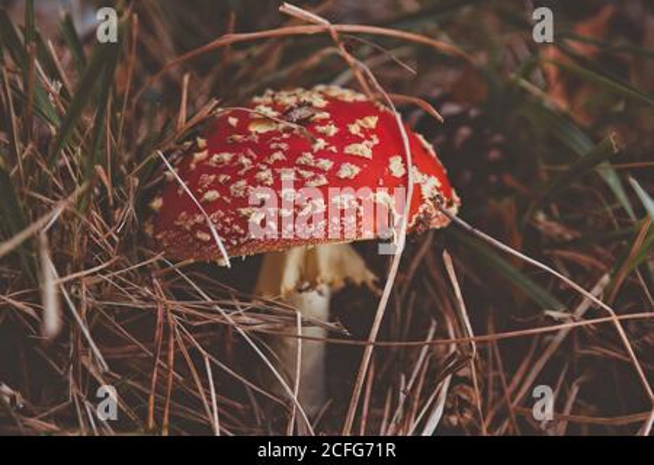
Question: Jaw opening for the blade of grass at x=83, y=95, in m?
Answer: 0.006

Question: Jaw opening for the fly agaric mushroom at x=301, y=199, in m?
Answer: 0.099

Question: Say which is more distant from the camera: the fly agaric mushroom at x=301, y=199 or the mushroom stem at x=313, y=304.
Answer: mushroom stem

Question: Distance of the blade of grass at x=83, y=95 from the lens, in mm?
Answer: 287

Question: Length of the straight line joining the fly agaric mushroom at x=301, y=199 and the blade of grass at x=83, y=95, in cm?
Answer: 7.5

